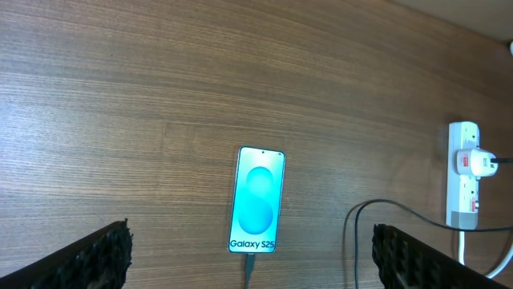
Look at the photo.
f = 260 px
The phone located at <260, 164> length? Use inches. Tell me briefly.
Lengthwise, the phone located at <260, 164> comes in at around 5.7in.

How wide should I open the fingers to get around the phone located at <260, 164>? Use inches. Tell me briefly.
Width-wise, the phone located at <260, 164> comes in at 2.7in.

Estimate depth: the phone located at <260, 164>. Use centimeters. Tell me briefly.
From the lens, the phone located at <260, 164> is about 37.2cm away.

